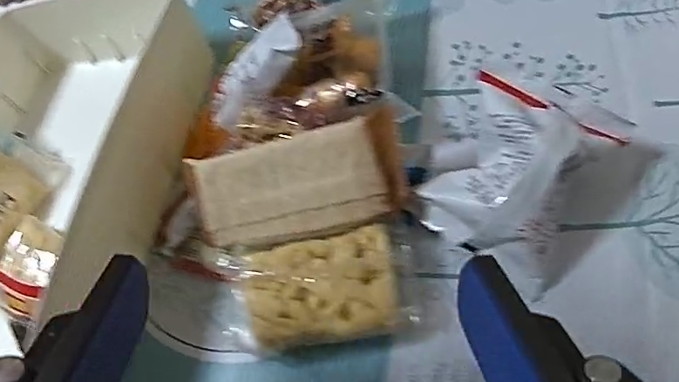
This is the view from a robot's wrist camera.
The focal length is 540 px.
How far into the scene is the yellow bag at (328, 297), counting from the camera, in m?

0.271 meters.

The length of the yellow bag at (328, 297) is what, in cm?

8.4 centimeters.

